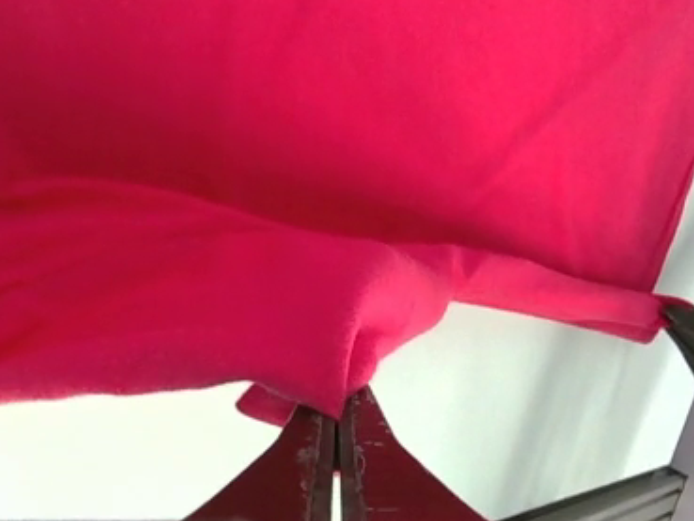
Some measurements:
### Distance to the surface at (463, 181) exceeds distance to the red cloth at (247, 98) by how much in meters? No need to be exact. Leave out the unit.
0.11

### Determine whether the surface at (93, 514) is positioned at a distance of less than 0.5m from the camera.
yes

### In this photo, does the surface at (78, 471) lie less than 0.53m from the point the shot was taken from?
yes

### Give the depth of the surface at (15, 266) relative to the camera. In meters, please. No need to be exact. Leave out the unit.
0.26

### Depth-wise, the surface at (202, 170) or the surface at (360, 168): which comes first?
surface at (202, 170)

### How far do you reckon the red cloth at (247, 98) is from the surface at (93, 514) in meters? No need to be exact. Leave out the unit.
0.20

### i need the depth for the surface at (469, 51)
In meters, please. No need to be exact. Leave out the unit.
0.40

